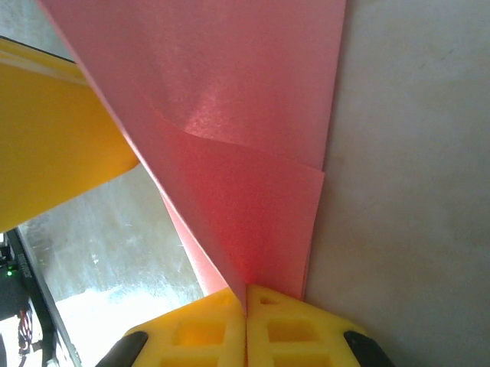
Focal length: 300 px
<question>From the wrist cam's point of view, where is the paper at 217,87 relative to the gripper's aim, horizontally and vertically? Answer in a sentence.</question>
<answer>The in-plane displacement between the gripper axis and the paper at 217,87 amounts to 0.008 meters left and 0.061 meters up.</answer>
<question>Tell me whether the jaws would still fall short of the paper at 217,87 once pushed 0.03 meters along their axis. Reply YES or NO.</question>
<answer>NO</answer>
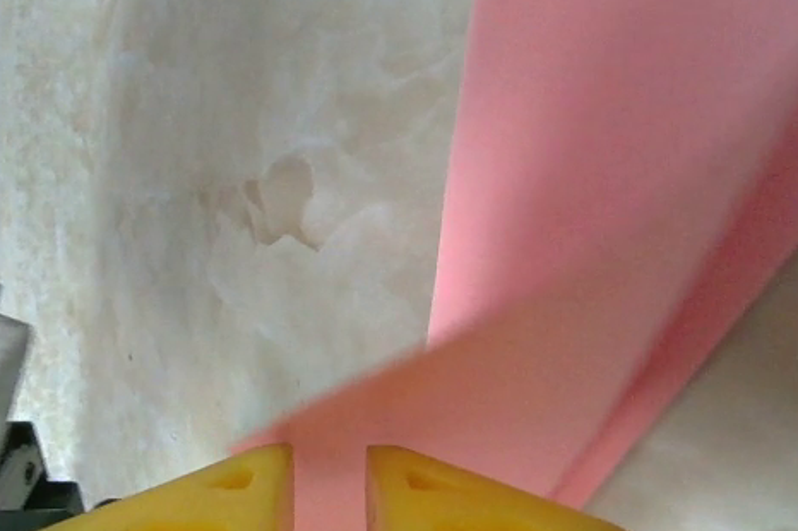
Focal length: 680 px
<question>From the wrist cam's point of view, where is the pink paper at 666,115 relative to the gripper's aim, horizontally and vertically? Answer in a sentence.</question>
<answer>The in-plane displacement between the gripper axis and the pink paper at 666,115 amounts to 0.052 meters right and 0.043 meters up.</answer>
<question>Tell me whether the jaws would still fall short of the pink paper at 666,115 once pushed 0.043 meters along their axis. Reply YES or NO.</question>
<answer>NO</answer>
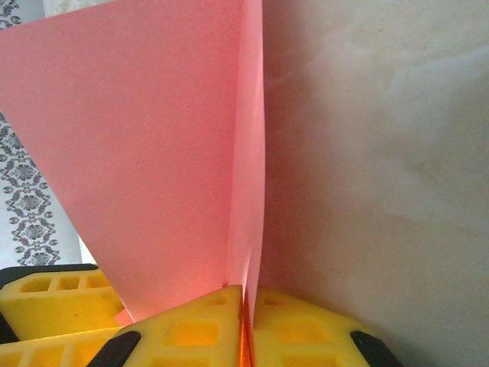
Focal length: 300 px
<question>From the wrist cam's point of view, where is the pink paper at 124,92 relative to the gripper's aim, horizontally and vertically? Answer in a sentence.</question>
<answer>The in-plane displacement between the gripper axis and the pink paper at 124,92 amounts to 0.040 meters left and 0.058 meters up.</answer>
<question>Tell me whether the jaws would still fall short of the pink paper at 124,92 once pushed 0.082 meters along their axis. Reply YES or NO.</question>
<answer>NO</answer>
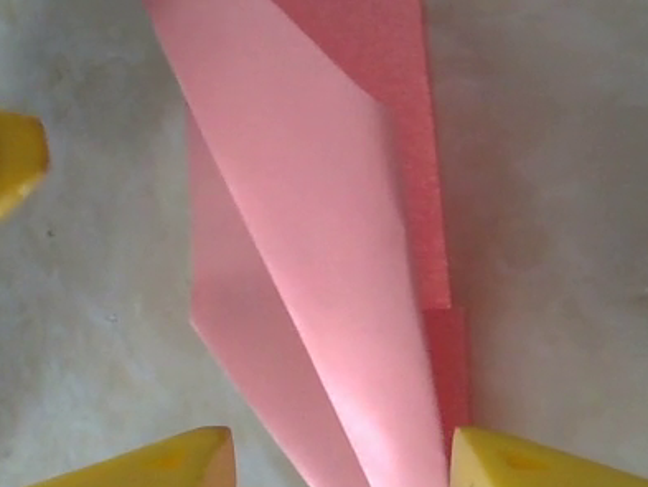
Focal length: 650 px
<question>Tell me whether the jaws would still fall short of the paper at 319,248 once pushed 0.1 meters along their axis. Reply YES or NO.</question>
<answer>NO</answer>
